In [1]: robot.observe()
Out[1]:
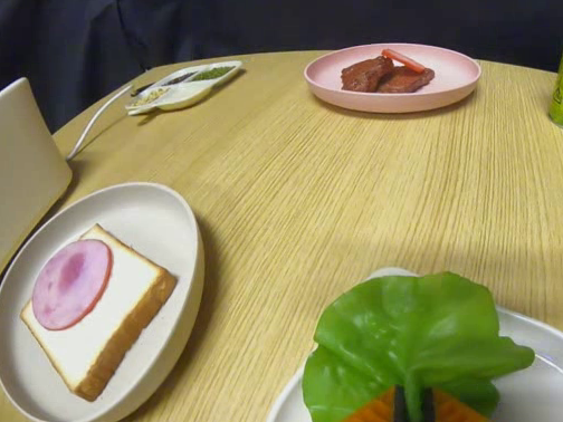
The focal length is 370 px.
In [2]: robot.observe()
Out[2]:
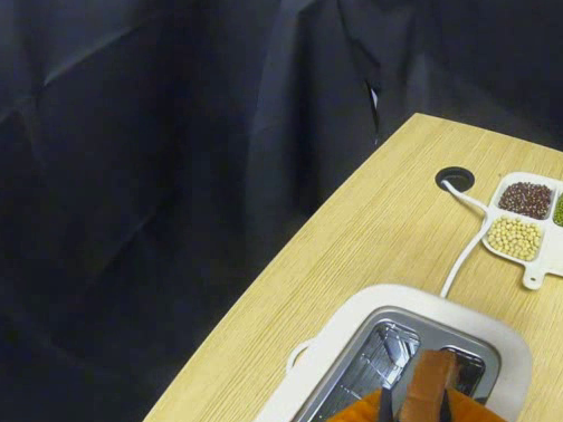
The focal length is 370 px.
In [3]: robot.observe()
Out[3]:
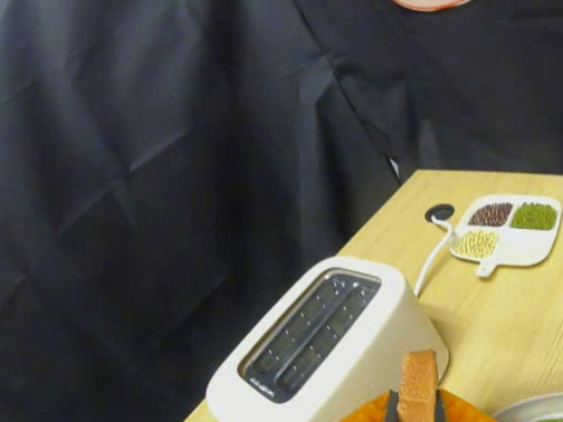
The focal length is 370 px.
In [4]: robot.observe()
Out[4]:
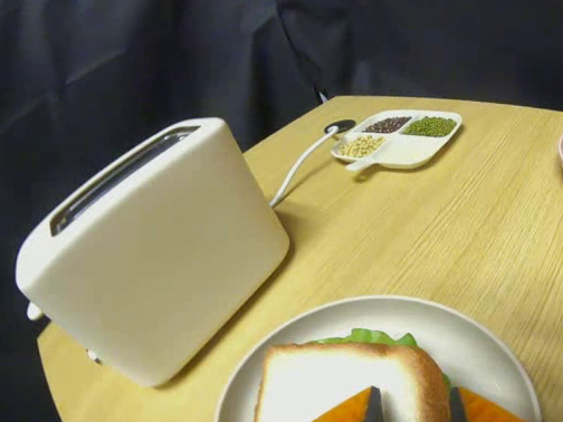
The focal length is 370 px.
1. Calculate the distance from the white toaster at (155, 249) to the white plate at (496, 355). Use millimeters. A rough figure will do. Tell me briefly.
About 240 mm, straight-line.
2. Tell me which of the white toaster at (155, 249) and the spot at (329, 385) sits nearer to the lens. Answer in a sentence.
That's the spot at (329, 385).
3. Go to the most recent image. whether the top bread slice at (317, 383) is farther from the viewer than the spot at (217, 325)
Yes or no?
no
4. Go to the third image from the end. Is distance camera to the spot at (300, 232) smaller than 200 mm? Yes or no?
no
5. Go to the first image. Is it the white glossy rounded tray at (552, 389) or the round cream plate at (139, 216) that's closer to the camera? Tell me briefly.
The white glossy rounded tray, it seems.
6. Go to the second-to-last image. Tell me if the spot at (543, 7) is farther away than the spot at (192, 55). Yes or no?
no
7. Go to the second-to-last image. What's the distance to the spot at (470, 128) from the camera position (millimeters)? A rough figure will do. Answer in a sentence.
Its depth is about 760 mm.
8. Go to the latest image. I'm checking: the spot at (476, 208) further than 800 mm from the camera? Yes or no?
no
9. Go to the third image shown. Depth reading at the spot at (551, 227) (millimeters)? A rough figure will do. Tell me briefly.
400 mm.
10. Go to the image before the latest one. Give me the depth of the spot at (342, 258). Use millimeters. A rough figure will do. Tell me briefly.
346 mm or so.
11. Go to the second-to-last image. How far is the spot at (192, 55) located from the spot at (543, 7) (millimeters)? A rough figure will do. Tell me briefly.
Looks like 776 mm.
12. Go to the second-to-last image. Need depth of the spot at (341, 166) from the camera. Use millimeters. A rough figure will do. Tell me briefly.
Looks like 1033 mm.
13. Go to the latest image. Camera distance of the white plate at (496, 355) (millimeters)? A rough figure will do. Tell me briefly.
Looks like 164 mm.
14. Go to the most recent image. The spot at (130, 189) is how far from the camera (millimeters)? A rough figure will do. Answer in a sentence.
It's 240 mm away.
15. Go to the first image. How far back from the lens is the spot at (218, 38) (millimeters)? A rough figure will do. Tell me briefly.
815 mm or so.
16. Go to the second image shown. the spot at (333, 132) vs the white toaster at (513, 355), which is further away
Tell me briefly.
Looks like the spot at (333, 132).
